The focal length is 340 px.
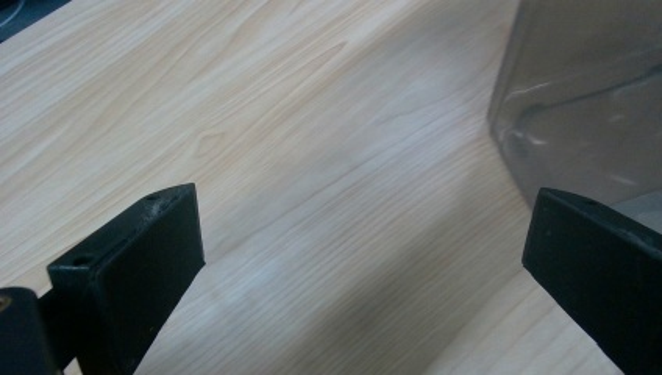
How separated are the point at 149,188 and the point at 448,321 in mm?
169

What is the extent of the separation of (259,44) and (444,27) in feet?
0.379

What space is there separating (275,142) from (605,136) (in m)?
0.166

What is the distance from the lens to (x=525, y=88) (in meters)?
0.180

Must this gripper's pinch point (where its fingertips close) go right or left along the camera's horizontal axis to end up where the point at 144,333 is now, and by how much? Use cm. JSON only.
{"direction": "left", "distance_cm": 4.6}

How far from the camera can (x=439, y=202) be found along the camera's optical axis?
0.163 metres

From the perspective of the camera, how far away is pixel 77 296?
0.055 meters

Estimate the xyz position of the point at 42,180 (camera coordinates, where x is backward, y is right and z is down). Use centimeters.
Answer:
(-20.3, -17.4, -0.4)

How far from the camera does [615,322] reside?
0.216ft

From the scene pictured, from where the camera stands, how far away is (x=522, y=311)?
0.461 feet

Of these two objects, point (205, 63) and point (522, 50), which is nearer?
point (522, 50)

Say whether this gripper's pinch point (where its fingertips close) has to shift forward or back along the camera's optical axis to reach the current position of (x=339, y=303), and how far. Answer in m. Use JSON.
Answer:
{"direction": "forward", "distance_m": 0.038}

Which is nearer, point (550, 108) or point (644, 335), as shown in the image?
point (644, 335)

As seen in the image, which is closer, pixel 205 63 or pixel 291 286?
pixel 291 286

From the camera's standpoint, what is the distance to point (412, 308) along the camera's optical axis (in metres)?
0.147

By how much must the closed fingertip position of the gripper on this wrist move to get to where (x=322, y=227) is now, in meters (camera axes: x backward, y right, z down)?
(-0.053, -0.014, 0.012)

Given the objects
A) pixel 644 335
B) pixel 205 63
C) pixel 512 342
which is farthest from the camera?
pixel 205 63

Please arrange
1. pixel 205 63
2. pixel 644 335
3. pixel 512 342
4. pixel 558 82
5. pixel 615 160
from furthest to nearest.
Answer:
pixel 205 63, pixel 558 82, pixel 615 160, pixel 512 342, pixel 644 335

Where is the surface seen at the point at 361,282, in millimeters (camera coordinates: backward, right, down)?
(-154, 14, 43)

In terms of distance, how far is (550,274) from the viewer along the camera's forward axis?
8.1cm

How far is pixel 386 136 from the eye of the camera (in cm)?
18.1

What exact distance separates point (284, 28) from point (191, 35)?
6.7cm

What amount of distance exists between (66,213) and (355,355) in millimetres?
177

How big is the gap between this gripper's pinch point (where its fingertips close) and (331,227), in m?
0.054

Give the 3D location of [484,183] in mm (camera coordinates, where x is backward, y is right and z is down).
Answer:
(-163, 74, -2)

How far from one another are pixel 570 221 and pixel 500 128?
0.365 ft

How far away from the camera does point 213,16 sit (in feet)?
0.776
